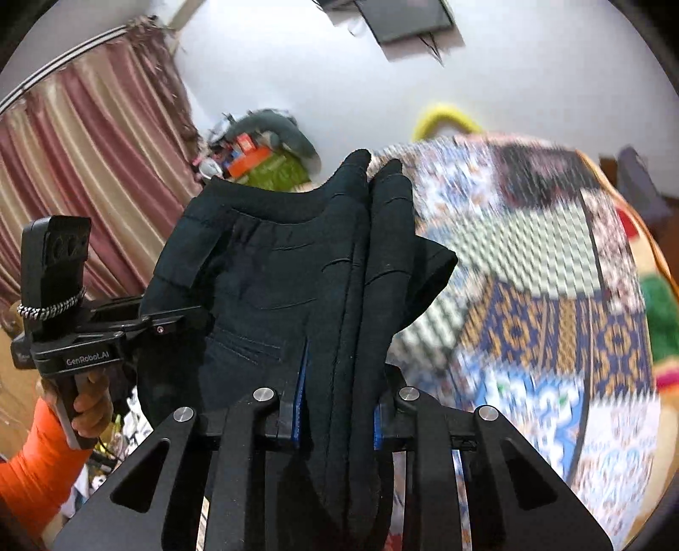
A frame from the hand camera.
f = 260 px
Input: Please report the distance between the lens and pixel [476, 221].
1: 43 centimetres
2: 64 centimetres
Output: 1: 43 centimetres
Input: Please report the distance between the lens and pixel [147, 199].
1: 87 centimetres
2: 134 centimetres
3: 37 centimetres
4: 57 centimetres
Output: 2: 134 centimetres
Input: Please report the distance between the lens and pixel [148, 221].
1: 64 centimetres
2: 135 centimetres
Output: 2: 135 centimetres
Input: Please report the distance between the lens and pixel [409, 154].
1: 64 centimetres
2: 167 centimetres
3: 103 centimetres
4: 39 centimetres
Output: 1: 64 centimetres
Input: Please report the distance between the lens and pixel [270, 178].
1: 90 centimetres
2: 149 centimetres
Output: 2: 149 centimetres
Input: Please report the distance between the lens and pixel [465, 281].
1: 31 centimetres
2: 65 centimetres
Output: 1: 31 centimetres
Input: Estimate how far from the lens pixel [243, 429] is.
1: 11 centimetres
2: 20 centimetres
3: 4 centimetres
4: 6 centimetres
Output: 4: 6 centimetres
